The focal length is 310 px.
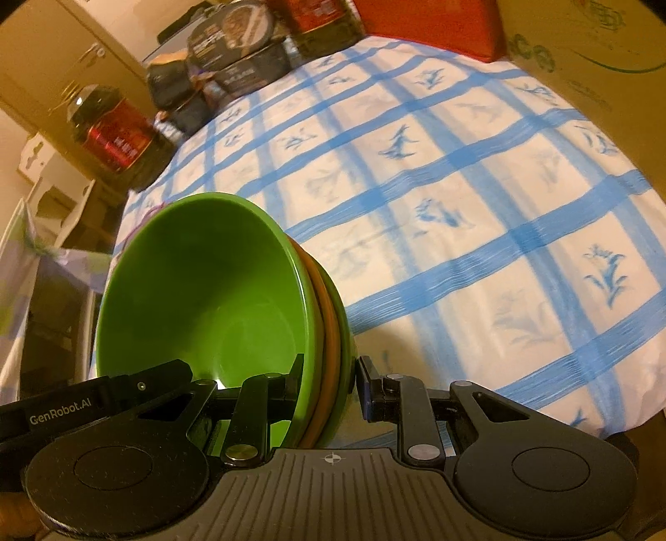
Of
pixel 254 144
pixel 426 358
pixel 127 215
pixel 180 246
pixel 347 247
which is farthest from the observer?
pixel 127 215

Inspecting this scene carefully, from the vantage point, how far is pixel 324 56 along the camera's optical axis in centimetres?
53.6

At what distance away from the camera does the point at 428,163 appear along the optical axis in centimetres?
30.5

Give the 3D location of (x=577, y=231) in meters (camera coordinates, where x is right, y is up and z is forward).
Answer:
(0.217, 0.050, 0.211)

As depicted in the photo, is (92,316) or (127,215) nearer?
(127,215)

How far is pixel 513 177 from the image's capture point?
0.256m

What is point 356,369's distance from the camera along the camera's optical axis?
0.122 metres

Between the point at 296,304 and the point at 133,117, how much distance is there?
0.677 m

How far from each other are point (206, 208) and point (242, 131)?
46.0 centimetres

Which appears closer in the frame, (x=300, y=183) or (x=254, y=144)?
(x=300, y=183)

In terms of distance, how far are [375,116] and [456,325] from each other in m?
0.300

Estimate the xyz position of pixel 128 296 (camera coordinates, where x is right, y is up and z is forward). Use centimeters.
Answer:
(-11.6, -0.5, 15.1)

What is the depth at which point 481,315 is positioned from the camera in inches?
8.90

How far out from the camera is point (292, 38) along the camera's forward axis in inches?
20.35

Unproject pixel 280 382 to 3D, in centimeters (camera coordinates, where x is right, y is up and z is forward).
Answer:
(-1.7, -3.1, 9.9)

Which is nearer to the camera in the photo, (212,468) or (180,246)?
(212,468)

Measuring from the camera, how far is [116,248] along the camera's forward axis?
574 millimetres

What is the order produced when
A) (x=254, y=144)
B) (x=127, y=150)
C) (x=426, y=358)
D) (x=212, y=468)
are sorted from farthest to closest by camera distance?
(x=127, y=150) > (x=254, y=144) > (x=426, y=358) > (x=212, y=468)

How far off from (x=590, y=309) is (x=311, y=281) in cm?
22.6

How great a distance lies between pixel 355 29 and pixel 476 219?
55.7 centimetres

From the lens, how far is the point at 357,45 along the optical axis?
50.5 cm

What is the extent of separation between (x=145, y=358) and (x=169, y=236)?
7.5cm

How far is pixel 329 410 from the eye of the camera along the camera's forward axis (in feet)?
0.336
